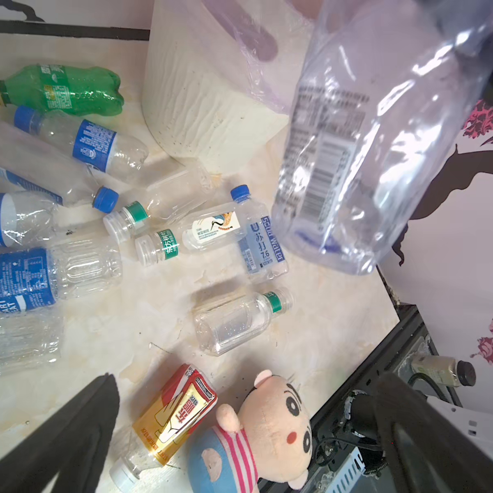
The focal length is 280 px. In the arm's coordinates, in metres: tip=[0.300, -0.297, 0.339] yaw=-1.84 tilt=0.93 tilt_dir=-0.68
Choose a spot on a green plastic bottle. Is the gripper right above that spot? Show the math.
Green plastic bottle: at (79, 91)
Spot straight below the gripper: (124, 358)
Error right in the picture ≈ -0.106 m
Error up in the picture ≈ 0.317 m
Picture right, in the arm's axes = (cos(yaw), sin(yaw)) = (cos(-1.84), sin(-1.84)) = (-0.266, -0.964)
Picture up, in the arm's axes = (-sin(yaw), cos(yaw)) = (0.964, -0.266)
Move = error right × picture right + error up × picture up = -0.106 × (-0.266, -0.964) + 0.317 × (0.964, -0.266) = (0.334, 0.018) m
Target = tip + move = (0.300, -0.297) + (0.334, 0.018) = (0.634, -0.279) m
Length of the move = √(0.334² + 0.018²) = 0.334 m
Lined up (within 0.02 m)? 0.334 ≥ 0.02, so no
